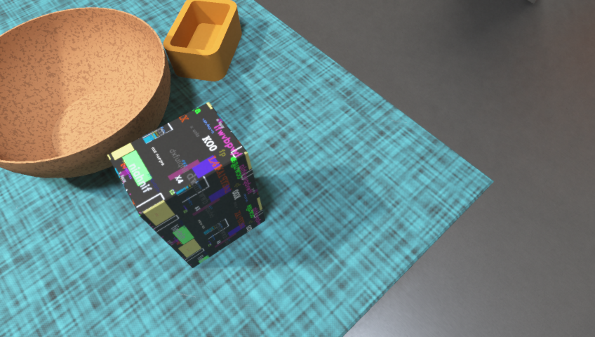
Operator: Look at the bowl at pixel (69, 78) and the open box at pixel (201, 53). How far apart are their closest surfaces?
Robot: About 16 millimeters.
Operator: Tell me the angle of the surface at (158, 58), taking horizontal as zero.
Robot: About 69°.
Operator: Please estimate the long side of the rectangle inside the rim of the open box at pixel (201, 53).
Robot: About 72 millimeters.
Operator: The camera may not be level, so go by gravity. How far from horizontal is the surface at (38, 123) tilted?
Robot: About 40°.
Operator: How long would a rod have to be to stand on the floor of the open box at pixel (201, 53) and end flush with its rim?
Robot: About 29 millimeters.
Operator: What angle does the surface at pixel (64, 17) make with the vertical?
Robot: About 2°.
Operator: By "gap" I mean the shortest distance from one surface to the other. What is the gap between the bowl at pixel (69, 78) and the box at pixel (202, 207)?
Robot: About 43 millimeters.
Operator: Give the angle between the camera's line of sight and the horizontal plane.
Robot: About 60°.
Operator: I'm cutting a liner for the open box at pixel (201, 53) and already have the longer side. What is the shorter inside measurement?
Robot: About 45 millimeters.
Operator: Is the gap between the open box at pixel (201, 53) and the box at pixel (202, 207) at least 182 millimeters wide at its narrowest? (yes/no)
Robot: No.
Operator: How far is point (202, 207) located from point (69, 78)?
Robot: About 246 millimeters.
